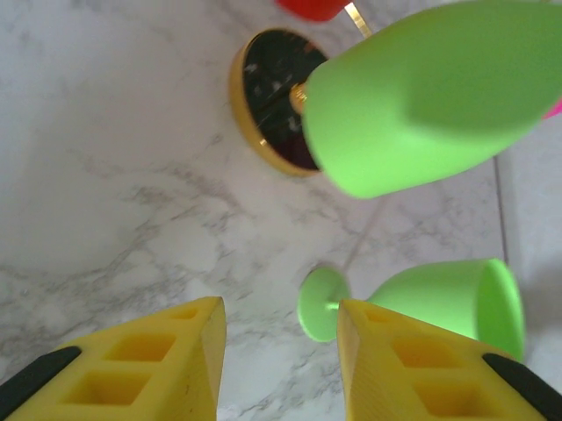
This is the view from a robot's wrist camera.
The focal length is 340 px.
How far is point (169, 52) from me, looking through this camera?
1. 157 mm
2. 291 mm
2. 291 mm
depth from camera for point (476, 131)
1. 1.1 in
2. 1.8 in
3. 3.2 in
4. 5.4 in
4. 5.4 in
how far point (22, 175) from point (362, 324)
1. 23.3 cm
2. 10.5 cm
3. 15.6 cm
1. 23.3 cm
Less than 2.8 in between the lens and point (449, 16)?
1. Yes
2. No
2. No
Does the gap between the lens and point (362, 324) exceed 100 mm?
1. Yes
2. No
2. No
